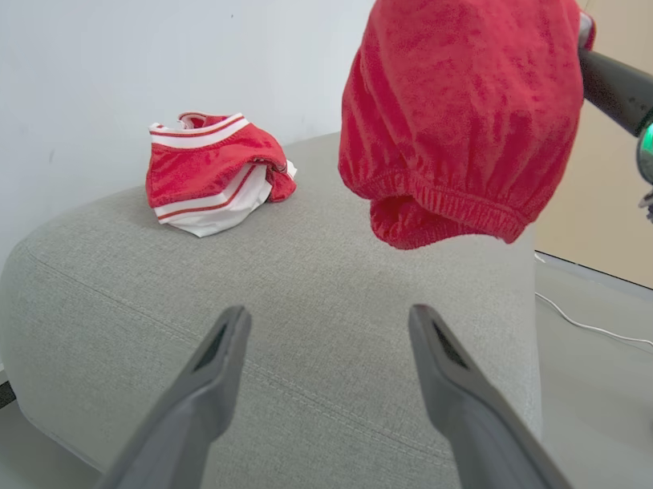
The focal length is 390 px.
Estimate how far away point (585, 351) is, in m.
1.050
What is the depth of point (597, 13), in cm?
114.7
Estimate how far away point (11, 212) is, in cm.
50.1
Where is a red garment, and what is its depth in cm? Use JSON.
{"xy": [202, 154], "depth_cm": 39.9}
